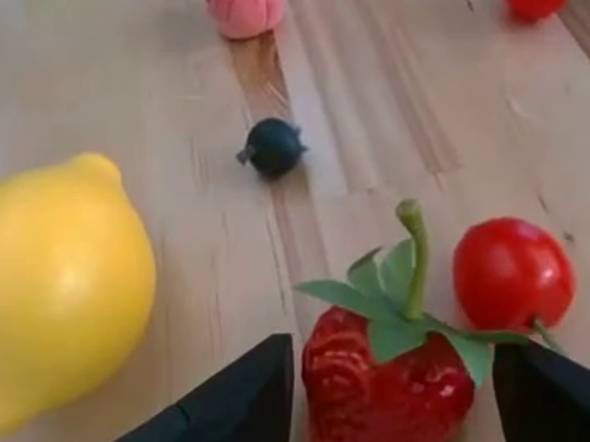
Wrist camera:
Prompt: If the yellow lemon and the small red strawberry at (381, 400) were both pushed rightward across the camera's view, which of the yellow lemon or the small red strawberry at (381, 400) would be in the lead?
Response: The small red strawberry.

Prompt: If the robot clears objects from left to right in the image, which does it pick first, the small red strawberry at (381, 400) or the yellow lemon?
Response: The yellow lemon.

